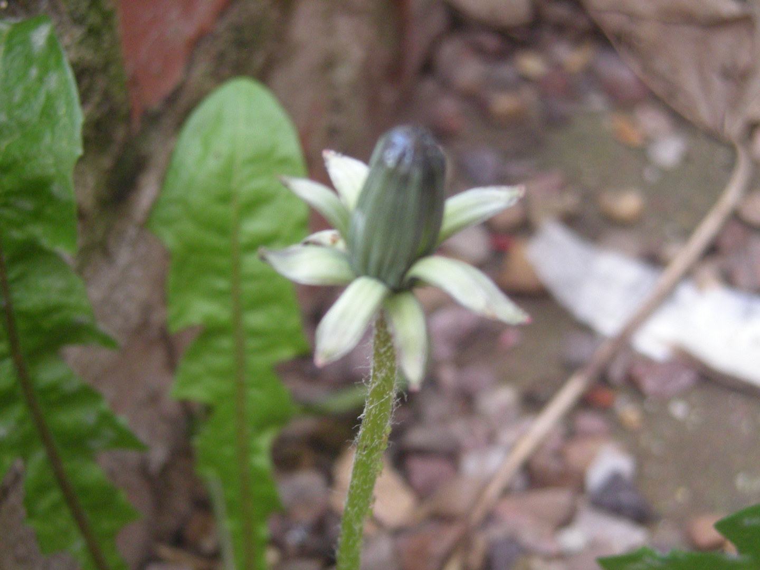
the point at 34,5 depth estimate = 13 centimeters
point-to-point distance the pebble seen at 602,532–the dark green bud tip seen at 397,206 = 9 centimeters
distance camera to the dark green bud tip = 10 centimeters
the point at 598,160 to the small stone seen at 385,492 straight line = 10 centimeters
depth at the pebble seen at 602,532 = 18 centimeters
